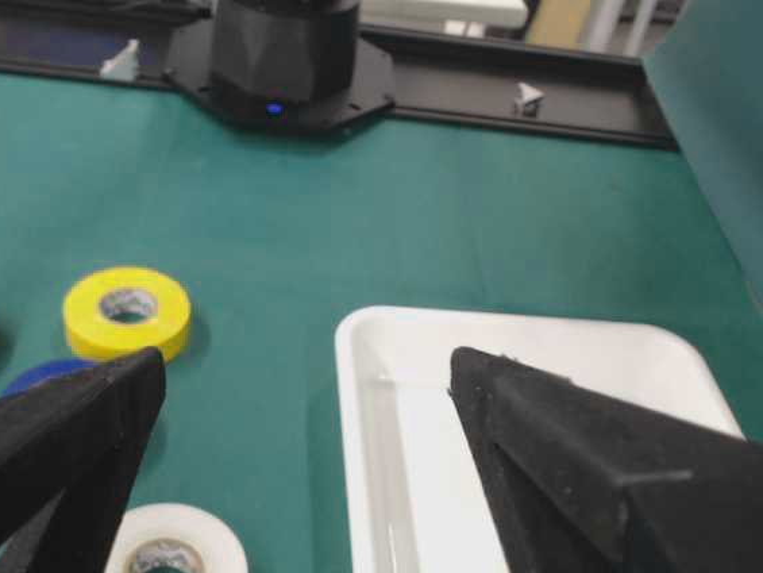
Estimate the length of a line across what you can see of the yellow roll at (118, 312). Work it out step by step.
Real size ≈ 7.1 cm
Endpoints: (63, 312), (189, 314)
Size in pixels = sqrt((189 - 63)^2 + (314 - 312)^2) = 126 px
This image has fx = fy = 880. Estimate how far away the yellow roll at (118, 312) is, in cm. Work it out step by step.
Distance from the camera = focal length * real size / size in pixels = 880 * 7.1 / 126 = 49.6 cm
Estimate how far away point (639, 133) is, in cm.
79.2
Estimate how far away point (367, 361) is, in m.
0.51
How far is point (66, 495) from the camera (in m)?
0.13
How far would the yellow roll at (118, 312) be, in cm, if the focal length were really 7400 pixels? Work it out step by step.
Distance from the camera = focal length * real size / size in pixels = 7400 * 7.1 / 126 = 417.0 cm
